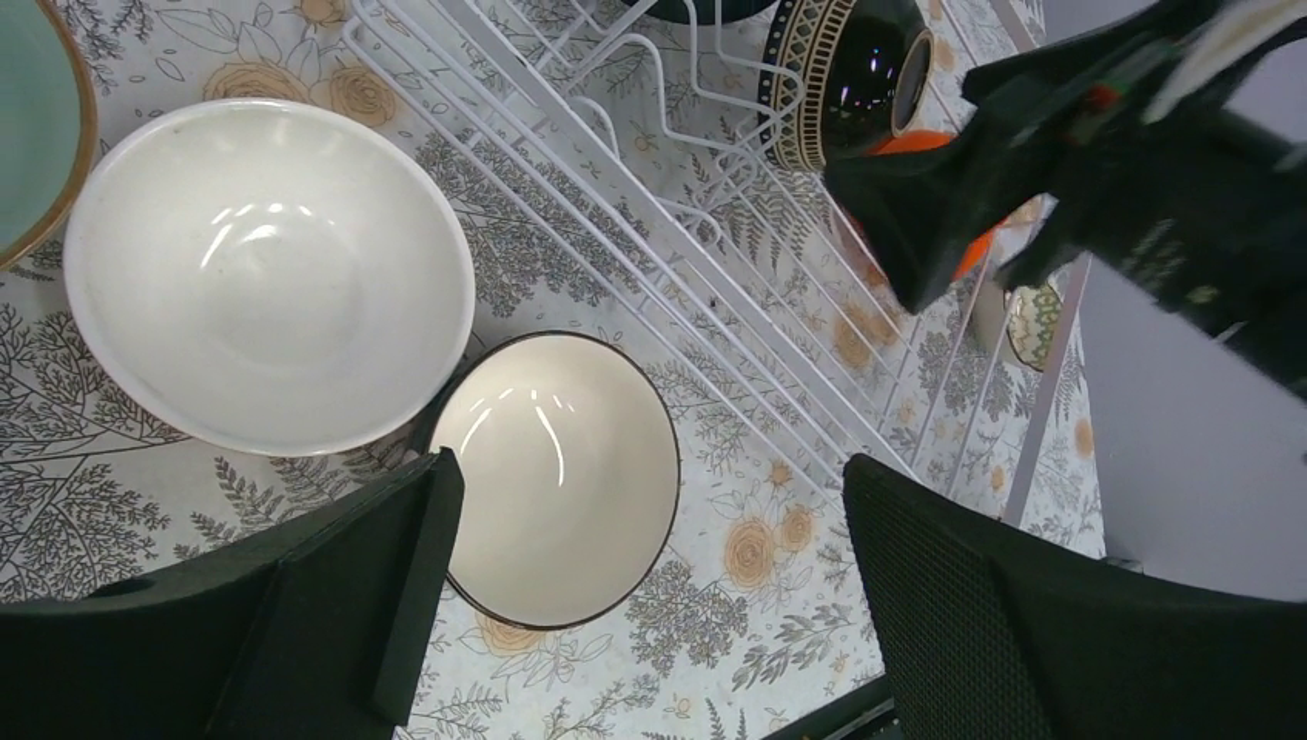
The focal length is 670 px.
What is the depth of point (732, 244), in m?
0.403
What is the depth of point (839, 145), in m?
0.344
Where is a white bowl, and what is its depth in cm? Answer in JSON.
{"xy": [270, 258], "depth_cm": 24.9}
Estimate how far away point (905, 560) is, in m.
0.109
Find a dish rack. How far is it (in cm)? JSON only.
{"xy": [709, 239], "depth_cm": 39.4}
